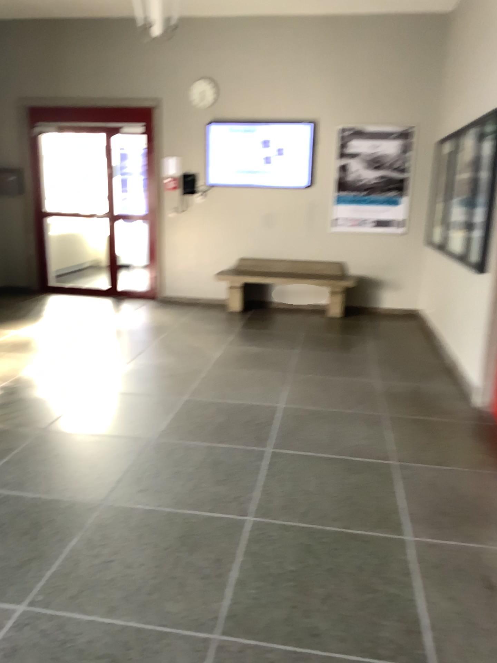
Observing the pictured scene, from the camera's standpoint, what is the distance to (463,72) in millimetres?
4883

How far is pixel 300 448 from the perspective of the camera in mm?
3100

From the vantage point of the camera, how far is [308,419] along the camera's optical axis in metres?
3.49

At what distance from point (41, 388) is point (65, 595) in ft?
7.30

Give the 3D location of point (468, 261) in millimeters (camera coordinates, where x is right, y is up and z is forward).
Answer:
(1732, 537, 4336)

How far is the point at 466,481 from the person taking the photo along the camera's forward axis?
9.10 ft

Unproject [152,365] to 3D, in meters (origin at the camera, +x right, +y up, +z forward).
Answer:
(-0.79, -0.29, 4.45)

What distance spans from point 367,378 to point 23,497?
8.74 feet

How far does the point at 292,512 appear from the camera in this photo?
2473 mm

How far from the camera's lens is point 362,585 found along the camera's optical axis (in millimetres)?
2039

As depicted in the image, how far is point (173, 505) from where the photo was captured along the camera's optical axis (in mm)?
2514

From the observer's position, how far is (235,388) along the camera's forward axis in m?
3.97

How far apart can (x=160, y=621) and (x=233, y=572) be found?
34 centimetres

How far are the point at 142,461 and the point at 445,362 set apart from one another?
2.93 meters

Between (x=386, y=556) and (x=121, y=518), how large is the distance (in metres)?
1.13

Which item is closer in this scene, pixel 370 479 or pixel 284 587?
pixel 284 587

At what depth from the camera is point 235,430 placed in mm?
3305

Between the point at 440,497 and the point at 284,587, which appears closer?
the point at 284,587

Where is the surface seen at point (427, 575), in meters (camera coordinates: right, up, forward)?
(0.68, -0.94, 2.10)

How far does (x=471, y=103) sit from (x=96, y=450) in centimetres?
401
